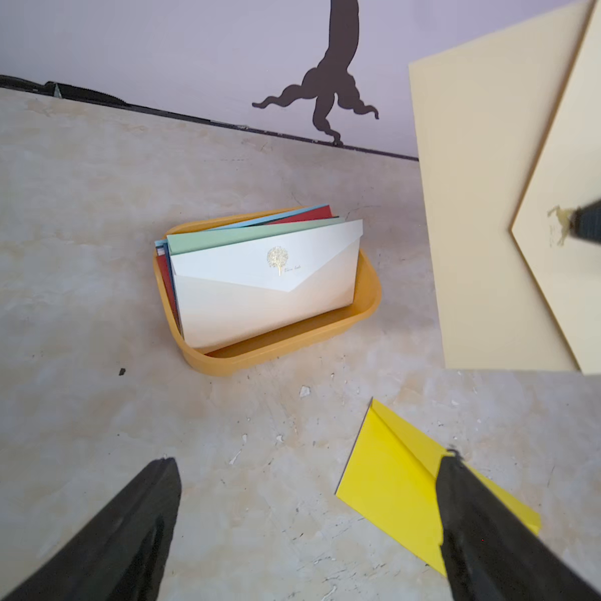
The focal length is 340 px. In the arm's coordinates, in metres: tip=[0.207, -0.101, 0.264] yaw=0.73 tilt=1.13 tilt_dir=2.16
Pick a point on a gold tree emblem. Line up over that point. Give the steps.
Gold tree emblem: at (278, 258)
Where the gripper would land: (218, 529)
Error right in the picture ≈ 0.022 m
Error up in the picture ≈ 0.217 m
Picture right, in the arm's axes = (cos(yaw), sin(yaw)) = (cos(0.73), sin(0.73)) = (0.745, 0.667)
Picture up, in the arm's axes = (-sin(yaw), cos(yaw)) = (-0.667, 0.745)
Move = error right · picture right + error up · picture up = 0.022 · (0.745, 0.667) + 0.217 · (-0.667, 0.745) = (-0.128, 0.176) m
Target = tip + move = (0.207, -0.101) + (-0.128, 0.176) = (0.079, 0.075) m
Length of the move = √((-0.128)² + 0.176²) = 0.218 m
Lined up before moving (within 0.02 m)? 0.218 ≥ 0.02, so no
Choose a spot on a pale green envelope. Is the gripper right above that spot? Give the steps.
Pale green envelope: at (247, 236)
Where the gripper would land: (218, 529)
Error right in the picture ≈ -0.012 m (as if seen from straight overhead; perspective puts the point's pixel right of the landing spot)
Error up in the picture ≈ 0.242 m
Picture right, in the arm's axes = (cos(yaw), sin(yaw)) = (cos(0.73), sin(0.73)) = (0.745, 0.667)
Picture up, in the arm's axes = (-sin(yaw), cos(yaw)) = (-0.667, 0.745)
Move = error right · picture right + error up · picture up = -0.012 · (0.745, 0.667) + 0.242 · (-0.667, 0.745) = (-0.170, 0.172) m
Target = tip + move = (0.207, -0.101) + (-0.170, 0.172) = (0.037, 0.071) m
Length of the move = √((-0.170)² + 0.172²) = 0.242 m
Lined up (within 0.02 m)? 0.242 ≥ 0.02, so no
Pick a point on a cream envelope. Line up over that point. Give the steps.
Cream envelope: at (269, 302)
Where the gripper would land: (218, 529)
Error right in the picture ≈ 0.023 m
Error up in the picture ≈ 0.193 m
Picture right, in the arm's axes = (cos(yaw), sin(yaw)) = (cos(0.73), sin(0.73)) = (0.745, 0.667)
Picture up, in the arm's axes = (-sin(yaw), cos(yaw)) = (-0.667, 0.745)
Move = error right · picture right + error up · picture up = 0.023 · (0.745, 0.667) + 0.193 · (-0.667, 0.745) = (-0.112, 0.159) m
Target = tip + move = (0.207, -0.101) + (-0.112, 0.159) = (0.095, 0.058) m
Length of the move = √((-0.112)² + 0.159²) = 0.194 m
Lined up before moving (within 0.02 m)? 0.194 ≥ 0.02, so no
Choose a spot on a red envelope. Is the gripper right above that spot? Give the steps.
Red envelope: at (310, 215)
Where the gripper would land: (218, 529)
Error right in the picture ≈ 0.063 m
Error up in the picture ≈ 0.304 m
Picture right, in the arm's axes = (cos(yaw), sin(yaw)) = (cos(0.73), sin(0.73)) = (0.745, 0.667)
Picture up, in the arm's axes = (-sin(yaw), cos(yaw)) = (-0.667, 0.745)
Move = error right · picture right + error up · picture up = 0.063 · (0.745, 0.667) + 0.304 · (-0.667, 0.745) = (-0.156, 0.269) m
Target = tip + move = (0.207, -0.101) + (-0.156, 0.269) = (0.051, 0.168) m
Length of the move = √((-0.156)² + 0.269²) = 0.311 m
Lined up (within 0.02 m)? 0.311 ≥ 0.02, so no
